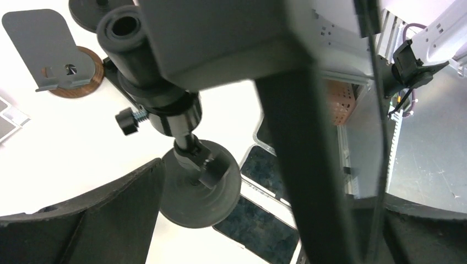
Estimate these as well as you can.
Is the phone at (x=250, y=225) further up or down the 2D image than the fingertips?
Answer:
Down.
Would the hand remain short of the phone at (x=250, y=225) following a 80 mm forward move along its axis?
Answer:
No.
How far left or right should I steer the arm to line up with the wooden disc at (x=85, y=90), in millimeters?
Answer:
242 mm to the left.
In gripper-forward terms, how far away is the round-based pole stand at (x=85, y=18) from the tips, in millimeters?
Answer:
345 mm.
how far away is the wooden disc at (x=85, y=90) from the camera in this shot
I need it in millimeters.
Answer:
381 mm.
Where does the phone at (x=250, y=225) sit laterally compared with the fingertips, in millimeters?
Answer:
24 mm to the right.
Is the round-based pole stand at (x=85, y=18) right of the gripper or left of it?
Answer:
Left.
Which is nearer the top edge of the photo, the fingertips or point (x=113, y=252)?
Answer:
The fingertips.
